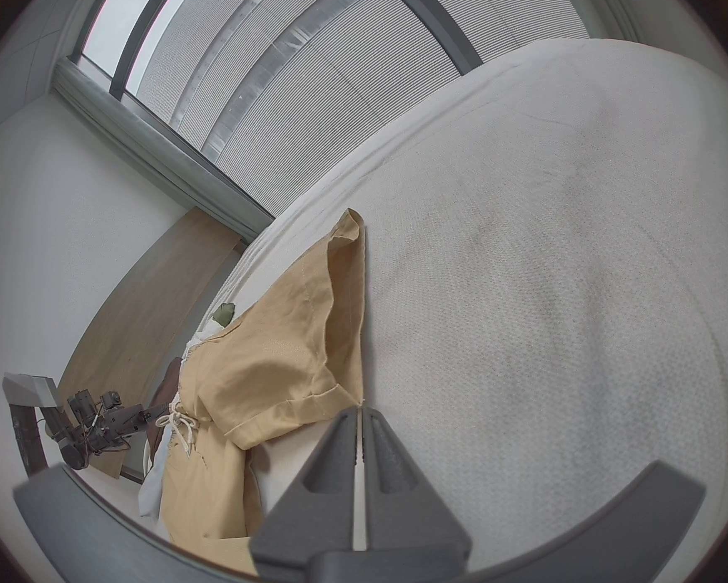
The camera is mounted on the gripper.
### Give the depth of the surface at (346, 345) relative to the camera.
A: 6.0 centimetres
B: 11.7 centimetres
B

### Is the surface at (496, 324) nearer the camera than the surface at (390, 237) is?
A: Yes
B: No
A

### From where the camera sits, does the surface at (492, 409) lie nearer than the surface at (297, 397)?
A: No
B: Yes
B

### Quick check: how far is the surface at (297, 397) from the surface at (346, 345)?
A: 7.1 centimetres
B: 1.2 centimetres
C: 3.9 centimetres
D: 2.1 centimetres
C

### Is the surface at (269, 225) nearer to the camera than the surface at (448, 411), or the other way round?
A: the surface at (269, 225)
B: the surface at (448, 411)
B

